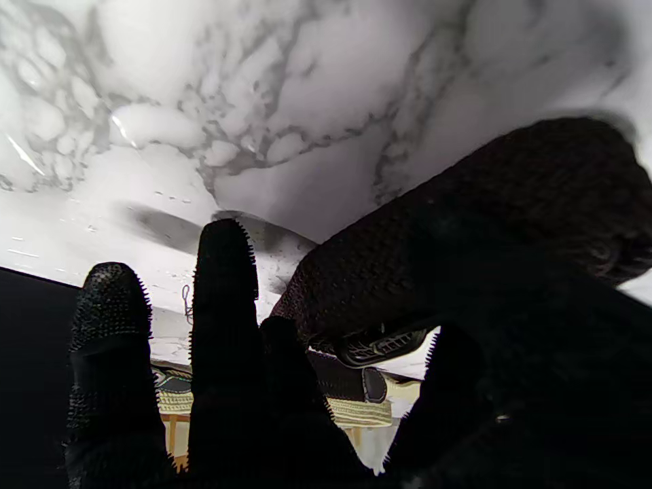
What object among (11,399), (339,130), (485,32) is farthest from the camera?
(11,399)

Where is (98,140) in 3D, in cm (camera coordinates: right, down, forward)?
(-5.9, -2.7, 9.5)

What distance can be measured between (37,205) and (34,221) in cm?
1.2

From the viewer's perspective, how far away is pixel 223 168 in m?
0.105

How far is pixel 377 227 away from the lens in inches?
4.76

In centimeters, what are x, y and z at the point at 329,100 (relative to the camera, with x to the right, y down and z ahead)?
(0.1, -3.3, 8.7)

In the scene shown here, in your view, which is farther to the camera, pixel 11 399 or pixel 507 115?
pixel 11 399

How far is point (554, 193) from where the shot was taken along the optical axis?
8.6 cm

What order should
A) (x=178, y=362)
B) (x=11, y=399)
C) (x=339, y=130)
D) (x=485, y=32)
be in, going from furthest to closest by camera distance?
(x=178, y=362) > (x=11, y=399) > (x=339, y=130) > (x=485, y=32)

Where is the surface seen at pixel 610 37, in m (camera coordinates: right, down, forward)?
(0.056, -0.041, 0.074)

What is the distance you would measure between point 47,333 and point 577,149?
20.2 centimetres

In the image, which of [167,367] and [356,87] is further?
[167,367]

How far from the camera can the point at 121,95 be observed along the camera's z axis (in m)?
0.084

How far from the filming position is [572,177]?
0.282ft

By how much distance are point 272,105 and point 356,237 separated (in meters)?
0.054

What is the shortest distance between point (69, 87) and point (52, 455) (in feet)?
0.490

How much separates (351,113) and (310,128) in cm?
1.1

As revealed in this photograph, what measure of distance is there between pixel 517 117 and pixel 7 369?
198mm

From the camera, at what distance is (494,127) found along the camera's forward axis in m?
0.095

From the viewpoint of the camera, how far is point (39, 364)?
151mm

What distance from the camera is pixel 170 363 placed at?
1.048 ft

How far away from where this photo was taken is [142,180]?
0.110 meters

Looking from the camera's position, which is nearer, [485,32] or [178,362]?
[485,32]
